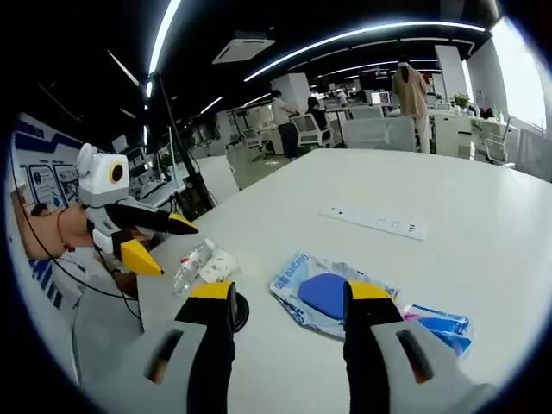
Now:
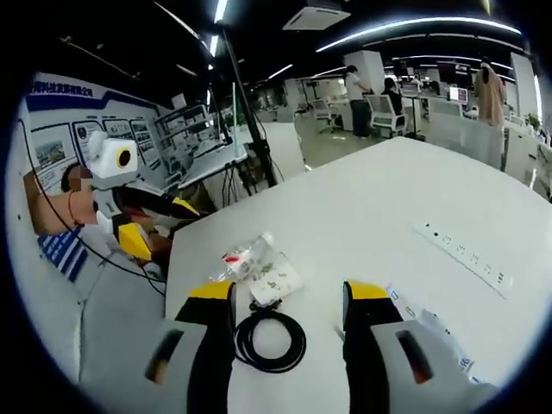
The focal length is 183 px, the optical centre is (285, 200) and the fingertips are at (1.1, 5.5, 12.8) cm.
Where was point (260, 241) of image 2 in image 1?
[203, 246]
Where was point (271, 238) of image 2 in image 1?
[212, 243]
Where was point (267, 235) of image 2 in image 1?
[209, 241]
